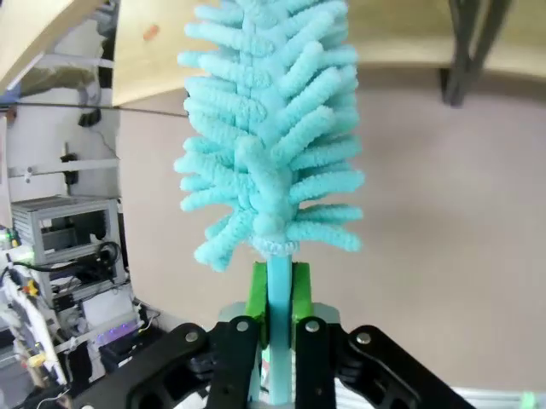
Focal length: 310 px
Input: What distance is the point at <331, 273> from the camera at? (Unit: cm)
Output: 42.6 cm
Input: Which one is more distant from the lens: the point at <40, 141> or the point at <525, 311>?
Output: The point at <40, 141>
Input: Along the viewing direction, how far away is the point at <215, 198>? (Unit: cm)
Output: 11.2 cm
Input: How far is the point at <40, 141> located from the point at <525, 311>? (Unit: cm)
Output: 388.0 cm
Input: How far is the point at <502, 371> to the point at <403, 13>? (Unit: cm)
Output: 47.1 cm
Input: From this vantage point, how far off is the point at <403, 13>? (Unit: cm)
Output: 19.0 cm
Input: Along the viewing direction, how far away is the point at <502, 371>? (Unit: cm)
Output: 31.5 cm
